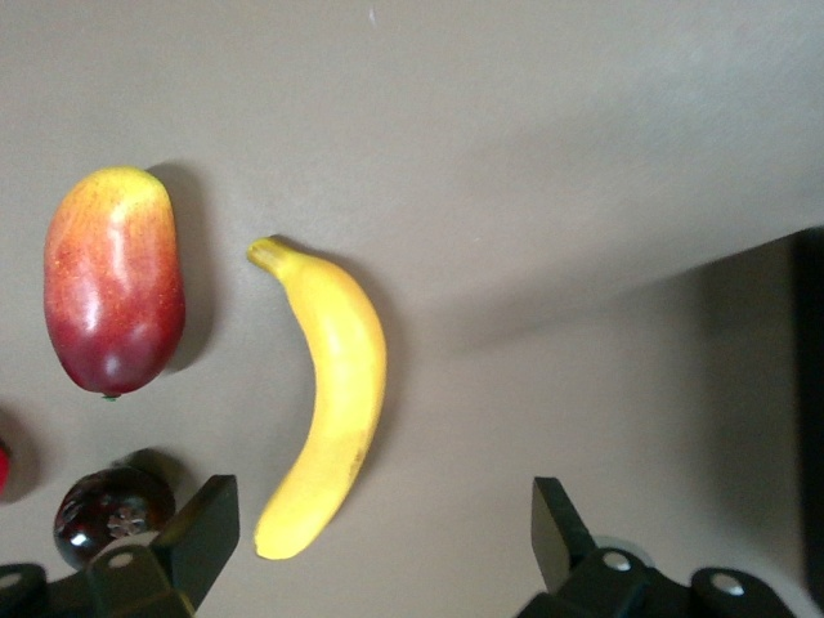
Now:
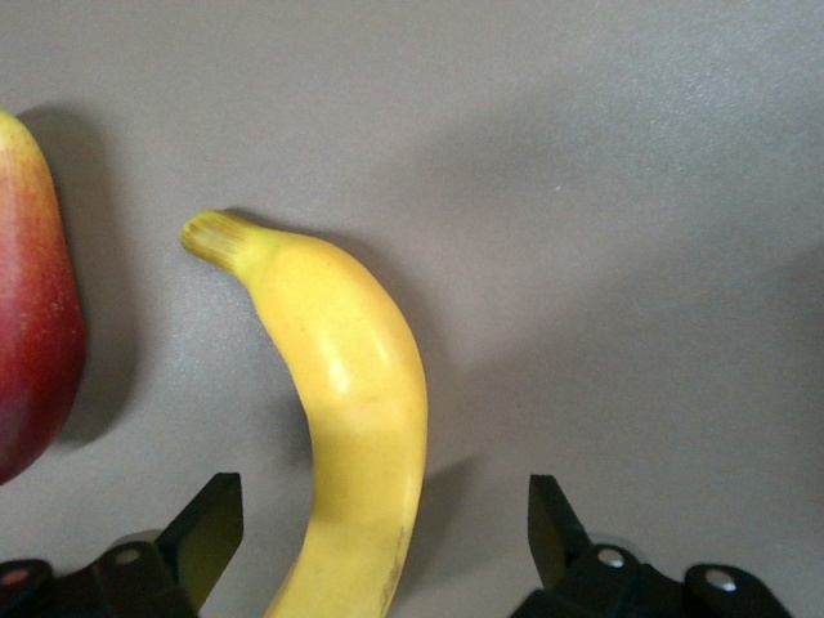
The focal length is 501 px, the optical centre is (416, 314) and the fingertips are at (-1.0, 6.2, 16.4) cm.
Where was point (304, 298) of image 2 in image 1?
[317, 298]
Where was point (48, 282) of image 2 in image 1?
[171, 276]
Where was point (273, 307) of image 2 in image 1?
[299, 301]
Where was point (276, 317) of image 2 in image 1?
[300, 307]
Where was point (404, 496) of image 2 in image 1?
[367, 413]
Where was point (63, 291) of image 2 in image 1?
[177, 281]
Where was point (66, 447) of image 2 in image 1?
[165, 372]
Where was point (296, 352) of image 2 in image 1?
[310, 328]
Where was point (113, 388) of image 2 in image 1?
[198, 338]
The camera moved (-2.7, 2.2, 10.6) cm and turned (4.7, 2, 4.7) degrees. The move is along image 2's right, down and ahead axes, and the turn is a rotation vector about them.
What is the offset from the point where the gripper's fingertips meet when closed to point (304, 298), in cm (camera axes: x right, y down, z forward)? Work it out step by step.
Same point in image 1: (317, 298)
Lens distortion: small
With the camera's turn undone = (317, 298) rotated by (-4.7, -2, -4.7) degrees = (299, 348)
Parallax in y = 348 - 298 = 50 px
Pixels from centre = 348 - 314 = 34 px
Depth = (focal length * move down - pixels from centre * move ahead) / parallax = (501 * 2.2 - 34 * 10.6) / 50 = (1102.2 - 360.4) / 50 = 741.8 / 50 = 14.8 cm
Right of the camera = (x - centre x) * depth / focal length = (304 - 416) * 14.8 / 501 = -3.3 cm
Down from the camera = (y - centre y) * depth / focal length = (298 - 314) * 14.8 / 501 = -0.5 cm
From the fingertips = (right, down, depth) - fingertips = (-3.3, -0.5, 14.8) - (-1.0, 6.2, 16.4) = (-2.3, -6.7, -1.6) cm
Between the fingers? no
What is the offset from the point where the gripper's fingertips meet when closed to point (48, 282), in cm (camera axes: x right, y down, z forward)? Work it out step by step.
Same point in image 1: (171, 276)
Lens distortion: small
With the camera's turn undone = (171, 276) rotated by (-4.7, -2, -4.7) degrees = (149, 338)
Parallax in x = 149 - 48 = 101 px
Pixels from centre = 149 - 416 = -267 px
Depth = (focal length * move right - pixels from centre * move ahead) / parallax = (501 * (-2.7) - (-267) * 10.6) / 101 = (-1352.7 - (-2830.2)) / 101 = 1477.5 / 101 = 14.6 cm
Right of the camera = (x - centre x) * depth / focal length = (48 - 416) * 14.6 / 501 = -10.7 cm
Down from the camera = (y - centre y) * depth / focal length = (282 - 314) * 14.6 / 501 = -0.9 cm
From the fingertips = (right, down, depth) - fingertips = (-10.7, -0.9, 14.6) - (-1.0, 6.2, 16.4) = (-9.7, -7.1, -1.8) cm
Between the fingers? no
